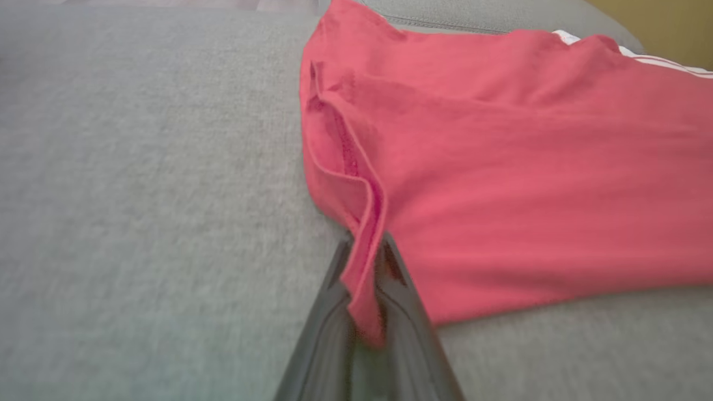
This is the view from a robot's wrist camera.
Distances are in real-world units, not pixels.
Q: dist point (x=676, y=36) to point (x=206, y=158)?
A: 81.9 centimeters
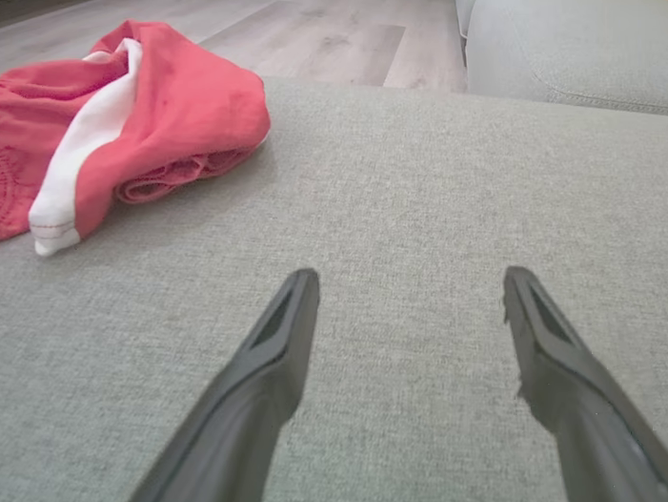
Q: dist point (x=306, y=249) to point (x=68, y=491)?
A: 12.1 centimeters
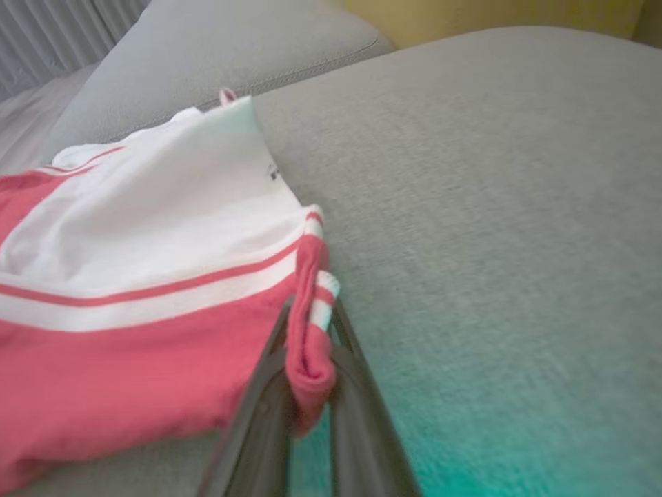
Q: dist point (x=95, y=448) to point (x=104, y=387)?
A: 1.8 centimeters
